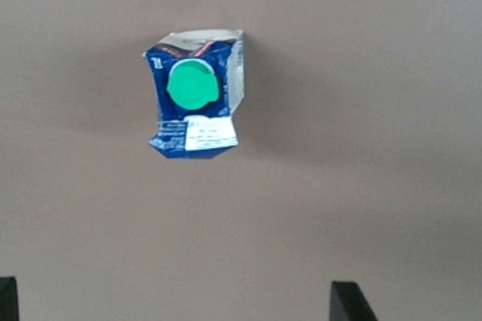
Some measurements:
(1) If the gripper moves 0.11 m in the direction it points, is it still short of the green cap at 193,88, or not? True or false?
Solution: True.
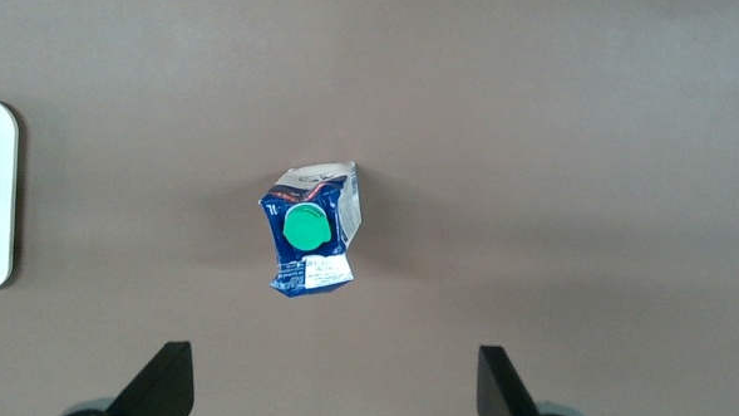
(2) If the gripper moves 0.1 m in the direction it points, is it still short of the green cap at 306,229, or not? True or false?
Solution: True.
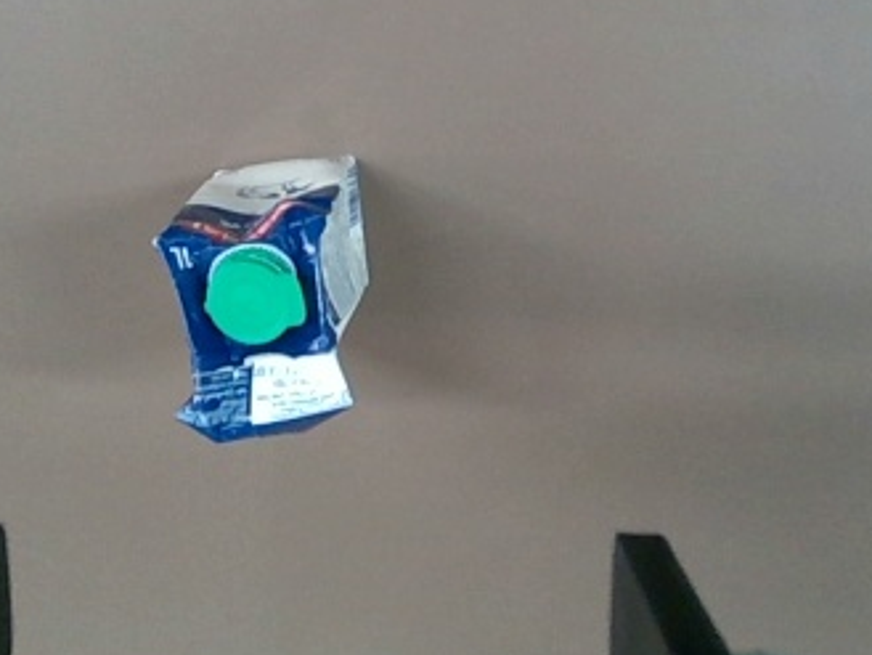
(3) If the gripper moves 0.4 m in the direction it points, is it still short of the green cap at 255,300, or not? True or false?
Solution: False.
